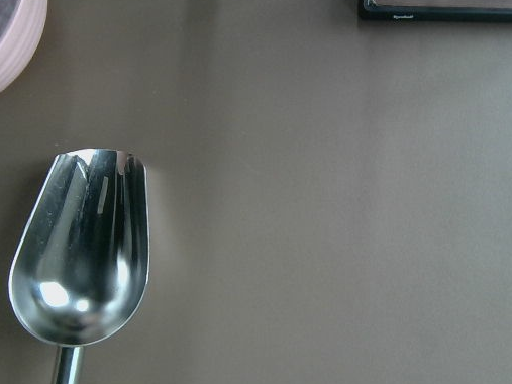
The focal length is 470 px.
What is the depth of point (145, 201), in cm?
35.7
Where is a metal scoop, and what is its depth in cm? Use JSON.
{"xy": [86, 257], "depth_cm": 35.3}
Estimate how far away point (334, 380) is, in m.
0.370
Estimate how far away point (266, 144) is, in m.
0.381
